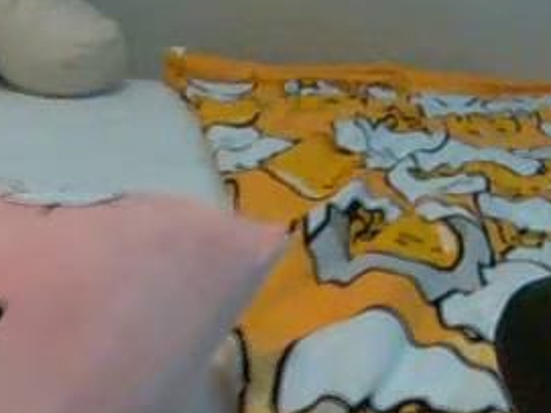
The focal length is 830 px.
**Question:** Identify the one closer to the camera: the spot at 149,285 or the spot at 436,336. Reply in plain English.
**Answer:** Of the spot at 149,285 and the spot at 436,336, the camera is closer to the spot at 149,285.

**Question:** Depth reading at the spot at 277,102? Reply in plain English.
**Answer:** By my estimate, the spot at 277,102 is 107.5 centimetres from the camera.

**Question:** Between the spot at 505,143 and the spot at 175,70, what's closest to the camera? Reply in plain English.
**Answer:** Looking at the spot at 505,143 and the spot at 175,70, what sits nearer the lens is the spot at 505,143.

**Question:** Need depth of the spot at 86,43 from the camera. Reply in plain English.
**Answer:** The photo places the spot at 86,43 at a depth of 104.5 centimetres.

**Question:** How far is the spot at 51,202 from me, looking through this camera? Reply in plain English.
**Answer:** The spot at 51,202 has a depth from the camera of 34.6 centimetres.

